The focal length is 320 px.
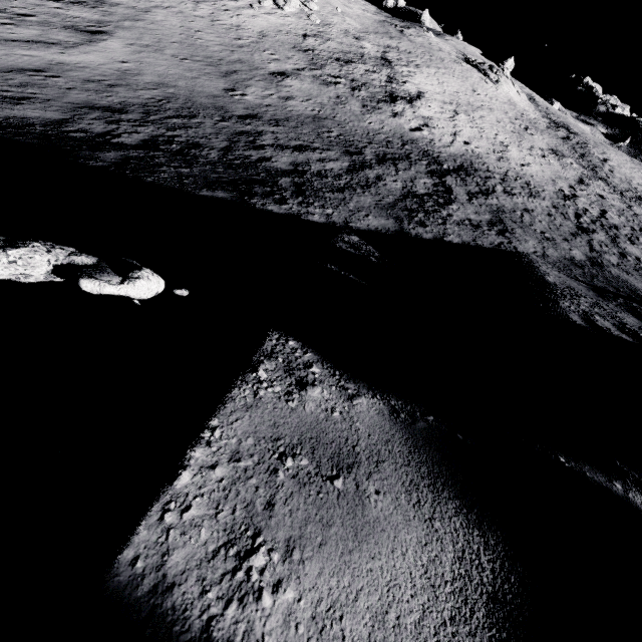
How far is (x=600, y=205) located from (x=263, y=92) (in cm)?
1918

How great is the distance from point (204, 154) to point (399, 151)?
8.86 m

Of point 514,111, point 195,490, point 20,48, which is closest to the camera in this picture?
point 195,490

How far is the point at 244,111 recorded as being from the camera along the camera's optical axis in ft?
41.2

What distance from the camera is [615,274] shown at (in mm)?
10195

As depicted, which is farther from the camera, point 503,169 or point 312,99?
point 503,169

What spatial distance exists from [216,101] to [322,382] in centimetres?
1460

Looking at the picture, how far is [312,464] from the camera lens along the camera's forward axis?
1233 mm

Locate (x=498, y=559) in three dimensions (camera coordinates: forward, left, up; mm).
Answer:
(1194, -659, -886)

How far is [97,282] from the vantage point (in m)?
1.65

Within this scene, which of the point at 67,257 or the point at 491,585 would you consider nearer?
the point at 491,585

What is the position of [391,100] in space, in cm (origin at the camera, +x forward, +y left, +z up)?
(1923, -424, 1319)

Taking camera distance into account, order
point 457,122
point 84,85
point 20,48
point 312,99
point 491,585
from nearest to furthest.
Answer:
1. point 491,585
2. point 84,85
3. point 20,48
4. point 312,99
5. point 457,122

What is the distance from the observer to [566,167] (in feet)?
77.1

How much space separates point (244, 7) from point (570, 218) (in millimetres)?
23622

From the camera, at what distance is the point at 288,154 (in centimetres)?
1070

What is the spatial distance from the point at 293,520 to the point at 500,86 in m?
43.6

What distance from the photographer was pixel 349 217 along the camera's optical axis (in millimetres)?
8164

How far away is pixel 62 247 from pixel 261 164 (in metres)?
9.03

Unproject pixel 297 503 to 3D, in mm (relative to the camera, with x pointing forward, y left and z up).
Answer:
(1073, 79, -609)

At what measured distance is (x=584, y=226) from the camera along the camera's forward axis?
1407 centimetres

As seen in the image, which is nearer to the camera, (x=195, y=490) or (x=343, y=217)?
(x=195, y=490)

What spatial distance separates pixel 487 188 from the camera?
14094 millimetres
